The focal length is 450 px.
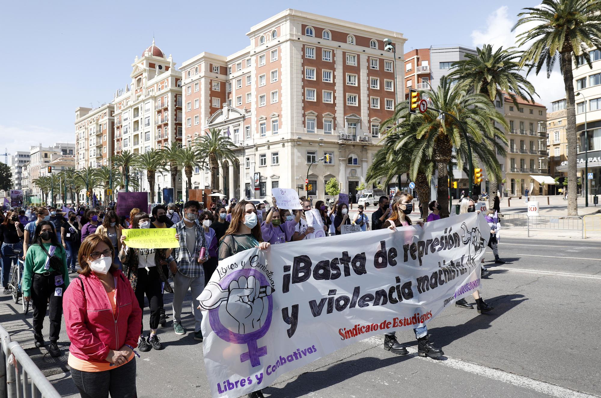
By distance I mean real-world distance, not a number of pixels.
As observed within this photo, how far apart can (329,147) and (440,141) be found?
34443 mm

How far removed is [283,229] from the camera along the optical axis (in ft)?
26.3

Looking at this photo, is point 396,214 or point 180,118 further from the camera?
point 180,118

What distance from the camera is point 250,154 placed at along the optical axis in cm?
6075

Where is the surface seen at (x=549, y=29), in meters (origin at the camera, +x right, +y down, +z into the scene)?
(15.06, -10.25, 26.98)

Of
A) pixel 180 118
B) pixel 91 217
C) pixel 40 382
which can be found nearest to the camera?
pixel 40 382

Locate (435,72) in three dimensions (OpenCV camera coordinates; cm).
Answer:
(2250, -2115, 7456)

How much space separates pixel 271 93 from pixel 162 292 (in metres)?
52.7

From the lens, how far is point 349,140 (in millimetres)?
57438

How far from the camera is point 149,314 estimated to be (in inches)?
299

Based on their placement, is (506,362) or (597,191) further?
(597,191)

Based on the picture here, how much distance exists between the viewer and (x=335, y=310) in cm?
500

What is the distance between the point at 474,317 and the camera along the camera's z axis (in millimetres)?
6941

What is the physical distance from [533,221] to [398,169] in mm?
7756

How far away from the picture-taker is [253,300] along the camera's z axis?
439 centimetres

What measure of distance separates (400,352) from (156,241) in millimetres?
3513

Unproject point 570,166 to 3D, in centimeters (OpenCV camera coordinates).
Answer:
(1670, -200, 2759)

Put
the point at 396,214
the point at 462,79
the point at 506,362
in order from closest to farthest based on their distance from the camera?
the point at 506,362 < the point at 396,214 < the point at 462,79

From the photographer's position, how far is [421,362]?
17.0 feet

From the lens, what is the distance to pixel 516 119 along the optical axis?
78.6 metres

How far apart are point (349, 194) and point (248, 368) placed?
52497mm

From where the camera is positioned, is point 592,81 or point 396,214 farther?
point 592,81

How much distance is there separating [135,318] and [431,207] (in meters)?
7.76
